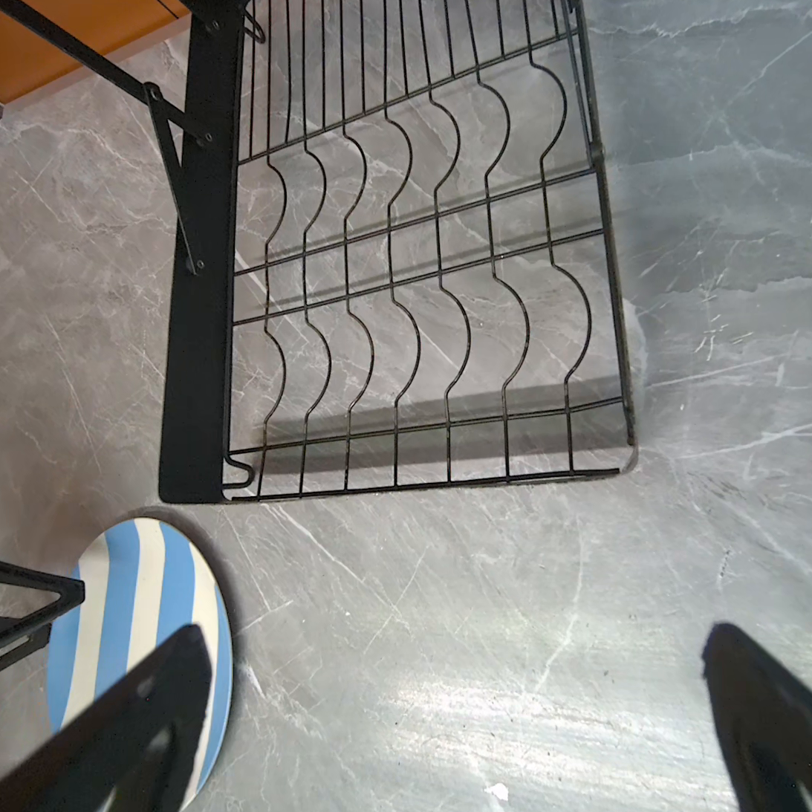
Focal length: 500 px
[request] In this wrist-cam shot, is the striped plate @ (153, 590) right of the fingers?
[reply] no
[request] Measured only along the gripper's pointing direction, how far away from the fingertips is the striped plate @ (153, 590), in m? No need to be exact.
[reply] 0.22 m
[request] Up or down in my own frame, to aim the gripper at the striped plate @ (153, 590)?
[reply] down
